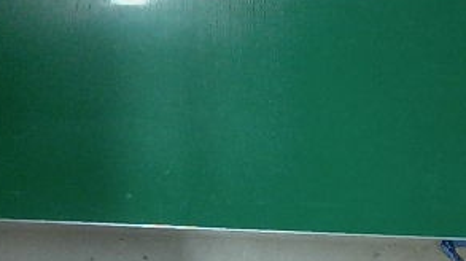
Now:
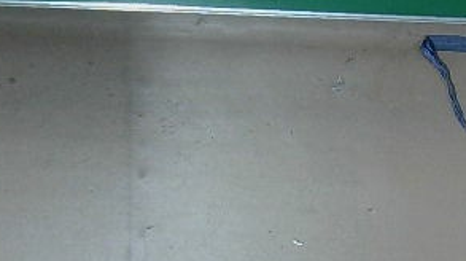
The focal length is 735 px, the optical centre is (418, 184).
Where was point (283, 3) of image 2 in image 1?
[322, 227]
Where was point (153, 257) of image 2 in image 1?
out of view
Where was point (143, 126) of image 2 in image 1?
out of view
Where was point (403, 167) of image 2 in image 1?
out of view
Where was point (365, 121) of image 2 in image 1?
out of view
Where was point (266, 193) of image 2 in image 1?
out of view
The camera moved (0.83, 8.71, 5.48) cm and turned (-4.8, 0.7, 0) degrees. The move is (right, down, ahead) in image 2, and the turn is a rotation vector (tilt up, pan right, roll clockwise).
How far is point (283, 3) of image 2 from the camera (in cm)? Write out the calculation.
Match in image 1: (322, 227)
Lens distortion: small
With the camera's turn undone = (322, 227) rotated by (4.8, -0.7, 0) degrees = (313, 165)
Parallax in y = 165 − 3 = 162 px
Pixels from centre = 165 − 184 = -19 px
Depth = (focal length × move down − pixels from centre × move ahead) / parallax = (735 × 8.71 − (-19) × 5.48) / 162 = (6401.85 − (-104.12)) / 162 = 6505.97 / 162 = 40.2 cm
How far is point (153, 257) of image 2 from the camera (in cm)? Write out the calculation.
Match in image 1: out of view, so can't triangulate
Estimated depth ≈ 49.4 cm
